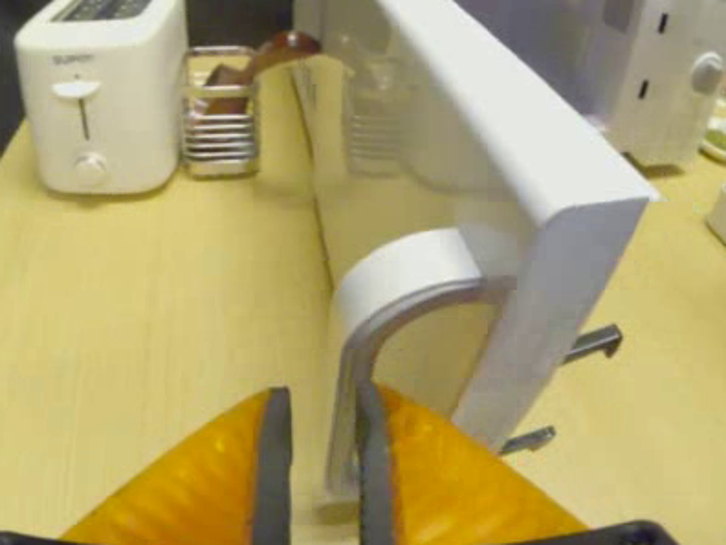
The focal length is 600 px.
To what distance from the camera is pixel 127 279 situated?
1.405 feet

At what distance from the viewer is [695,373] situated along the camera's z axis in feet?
1.342

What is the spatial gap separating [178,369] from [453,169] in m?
0.274

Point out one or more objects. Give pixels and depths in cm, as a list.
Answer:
- door [506, 149]: 13.9 cm
- toaster [101, 83]: 41.6 cm

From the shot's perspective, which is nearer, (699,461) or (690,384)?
(699,461)

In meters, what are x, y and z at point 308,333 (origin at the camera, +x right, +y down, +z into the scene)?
(-0.037, 0.050, 0.416)

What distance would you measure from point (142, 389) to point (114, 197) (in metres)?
0.236

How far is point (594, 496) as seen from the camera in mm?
327

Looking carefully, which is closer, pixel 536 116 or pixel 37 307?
pixel 536 116

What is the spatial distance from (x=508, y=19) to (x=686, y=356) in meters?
0.460

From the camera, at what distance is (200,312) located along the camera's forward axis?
1.367 ft

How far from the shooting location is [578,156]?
0.445ft

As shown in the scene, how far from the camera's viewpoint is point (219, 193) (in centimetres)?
53.1

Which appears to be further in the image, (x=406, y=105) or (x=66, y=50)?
(x=66, y=50)

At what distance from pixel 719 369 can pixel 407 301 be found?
0.387 metres

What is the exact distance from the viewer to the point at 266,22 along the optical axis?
75.1 centimetres

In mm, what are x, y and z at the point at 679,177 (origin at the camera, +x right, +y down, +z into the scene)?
(384, -108, 629)

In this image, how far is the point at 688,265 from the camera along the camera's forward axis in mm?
509
